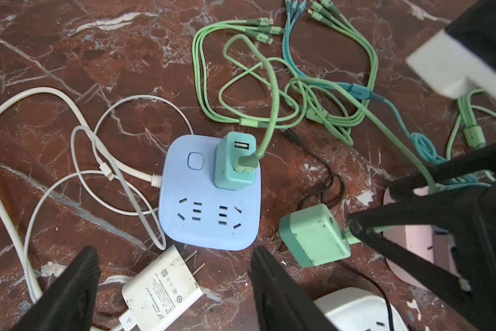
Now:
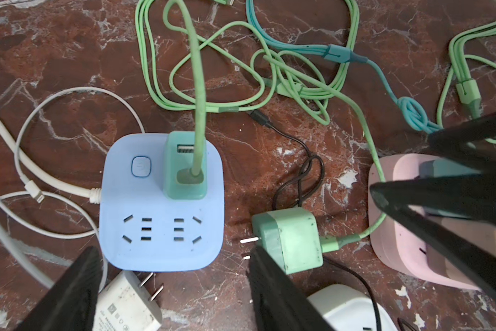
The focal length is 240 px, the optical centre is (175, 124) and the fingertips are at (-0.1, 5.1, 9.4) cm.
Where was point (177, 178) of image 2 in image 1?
[233, 167]
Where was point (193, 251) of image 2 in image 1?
[233, 234]
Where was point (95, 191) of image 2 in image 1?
[156, 177]
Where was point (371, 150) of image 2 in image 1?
[386, 175]
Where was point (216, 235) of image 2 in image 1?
[253, 225]
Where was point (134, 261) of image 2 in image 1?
[185, 235]
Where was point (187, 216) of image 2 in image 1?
[230, 206]
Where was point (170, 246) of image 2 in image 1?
[215, 227]
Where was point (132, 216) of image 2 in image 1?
[186, 199]
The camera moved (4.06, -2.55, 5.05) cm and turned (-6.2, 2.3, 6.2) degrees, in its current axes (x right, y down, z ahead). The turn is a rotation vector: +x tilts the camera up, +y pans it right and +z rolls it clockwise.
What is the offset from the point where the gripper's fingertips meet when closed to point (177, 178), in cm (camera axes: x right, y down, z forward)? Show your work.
Same point in image 1: (233, 167)
Lens distortion: small
Corrected for the turn = (233, 167) rotated by (6.2, -2.3, -6.2) degrees = (225, 135)
Disparity in x = 225 - 177 = 48 px
Pixels from centre = 225 - 175 = 50 px
Depth = (focal length · move right - pixels from centre · move ahead) / disparity = (240 · 4.06 - 50 · 5.05) / 48 = (974.4 - 252.5) / 48 = 721.9 / 48 = 15.0 cm
Right of the camera ≈ 0.1 cm
Down from the camera ≈ 3.2 cm
Offset = (right, down, depth) - fingertips = (0.1, 3.2, 15.0) - (-0.1, 5.1, 9.4) = (0.2, -1.9, 5.6) cm
Would the fingertips close on that exact spot? no
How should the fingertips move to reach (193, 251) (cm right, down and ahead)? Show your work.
Same point in image 1: (233, 234)
Lens distortion: small
Corrected for the turn = (233, 234) rotated by (6.2, -2.3, -6.2) degrees = (230, 197)
Disparity in y = 197 - 251 = -54 px
Pixels from centre = 197 - 124 = 73 px
Depth = (focal length · move down - pixels from centre · move ahead) / disparity = (240 · (-2.55) - 73 · 5.05) / (-54) = (-612 - 368.65) / (-54) = -980.65 / (-54) = 18.2 cm
Right of the camera ≈ 1.4 cm
Down from the camera ≈ 9.0 cm
Offset = (right, down, depth) - fingertips = (1.4, 9.0, 18.2) - (-0.1, 5.1, 9.4) = (1.5, 3.9, 8.8) cm
Would the fingertips close on that exact spot? no
